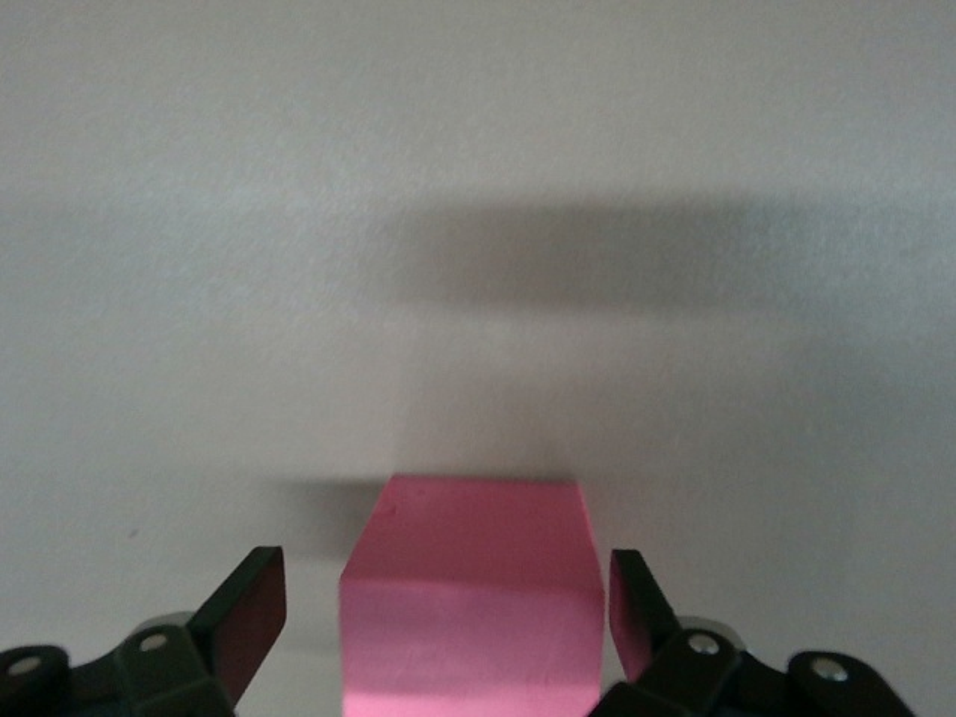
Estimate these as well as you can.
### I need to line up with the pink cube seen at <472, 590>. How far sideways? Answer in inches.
right: 0.3 inches

